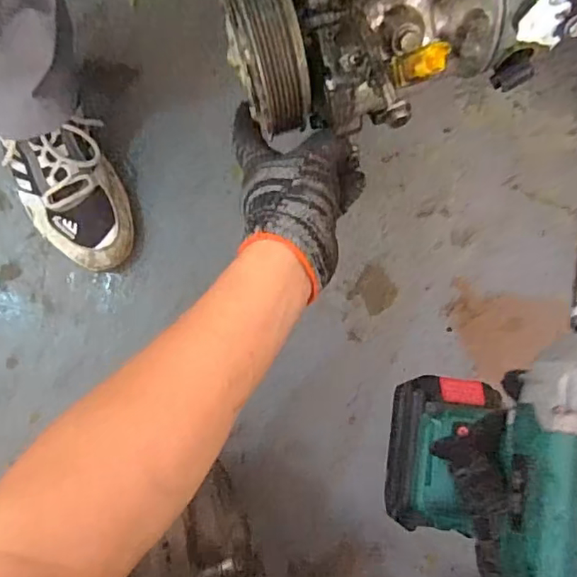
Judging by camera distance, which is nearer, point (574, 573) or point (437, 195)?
point (574, 573)

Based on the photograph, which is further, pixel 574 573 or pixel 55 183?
pixel 55 183

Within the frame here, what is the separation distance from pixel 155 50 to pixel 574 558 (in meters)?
0.63

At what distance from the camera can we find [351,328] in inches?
24.82

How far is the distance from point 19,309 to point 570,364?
1.842 ft

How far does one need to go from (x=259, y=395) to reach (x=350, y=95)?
33.7 cm

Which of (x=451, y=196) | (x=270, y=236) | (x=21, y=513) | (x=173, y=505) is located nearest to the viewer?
(x=21, y=513)

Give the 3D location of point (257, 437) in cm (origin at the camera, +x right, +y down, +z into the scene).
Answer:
(-3.5, 16.6, 61.0)

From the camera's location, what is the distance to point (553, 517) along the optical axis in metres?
0.24

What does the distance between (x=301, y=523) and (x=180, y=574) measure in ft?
0.62

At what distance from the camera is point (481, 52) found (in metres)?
0.42

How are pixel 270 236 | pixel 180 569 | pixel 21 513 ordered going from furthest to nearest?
pixel 180 569 → pixel 270 236 → pixel 21 513

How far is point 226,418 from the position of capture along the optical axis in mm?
347

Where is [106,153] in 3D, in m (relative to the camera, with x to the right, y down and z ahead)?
(-0.196, -0.142, 0.626)

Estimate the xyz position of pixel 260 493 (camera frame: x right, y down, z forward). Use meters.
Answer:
(-0.031, 0.228, 0.603)

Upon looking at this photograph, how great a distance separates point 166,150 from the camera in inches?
24.87

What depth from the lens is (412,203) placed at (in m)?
0.65

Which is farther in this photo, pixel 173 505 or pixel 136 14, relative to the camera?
pixel 136 14

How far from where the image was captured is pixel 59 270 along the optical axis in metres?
0.62

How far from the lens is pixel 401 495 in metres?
0.43

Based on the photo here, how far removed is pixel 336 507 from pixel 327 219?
36.9 cm

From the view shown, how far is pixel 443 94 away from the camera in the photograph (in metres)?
0.66

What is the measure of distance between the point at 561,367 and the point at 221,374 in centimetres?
18.6
